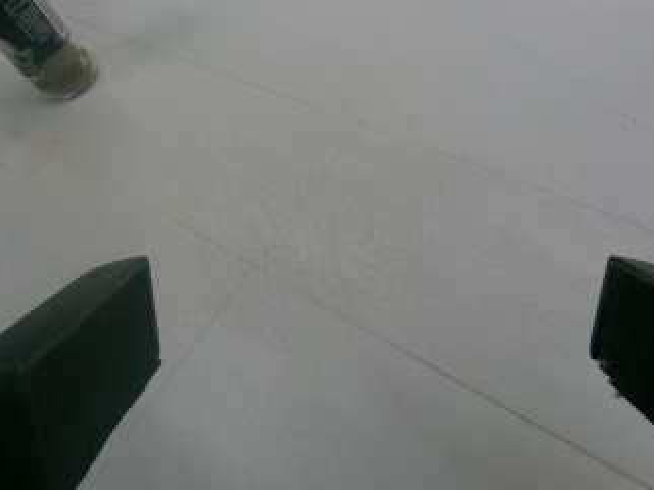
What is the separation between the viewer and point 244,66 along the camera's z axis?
0.26m

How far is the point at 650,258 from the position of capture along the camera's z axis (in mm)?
172

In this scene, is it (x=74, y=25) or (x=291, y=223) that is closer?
(x=291, y=223)

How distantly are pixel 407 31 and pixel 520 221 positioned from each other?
137mm

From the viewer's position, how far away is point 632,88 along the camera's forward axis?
0.698 feet

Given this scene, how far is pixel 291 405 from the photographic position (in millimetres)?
166

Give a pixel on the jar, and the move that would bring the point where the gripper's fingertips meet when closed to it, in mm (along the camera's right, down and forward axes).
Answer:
(33, 47), offset (-171, -114, 131)

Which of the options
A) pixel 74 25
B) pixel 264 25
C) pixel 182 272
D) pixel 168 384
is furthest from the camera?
pixel 74 25

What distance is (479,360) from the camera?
0.16m

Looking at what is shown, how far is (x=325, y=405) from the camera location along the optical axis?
0.537 ft

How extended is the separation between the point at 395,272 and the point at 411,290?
0.41 inches

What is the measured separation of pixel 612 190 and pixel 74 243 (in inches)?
9.80

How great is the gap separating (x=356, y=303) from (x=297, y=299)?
25mm

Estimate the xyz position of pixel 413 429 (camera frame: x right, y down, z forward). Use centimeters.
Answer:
(3.1, 6.5, 15.5)

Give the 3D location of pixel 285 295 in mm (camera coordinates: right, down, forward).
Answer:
(-18, 21, 187)

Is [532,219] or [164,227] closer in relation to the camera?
[532,219]

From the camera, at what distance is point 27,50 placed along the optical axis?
0.24m

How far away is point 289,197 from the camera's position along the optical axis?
211mm
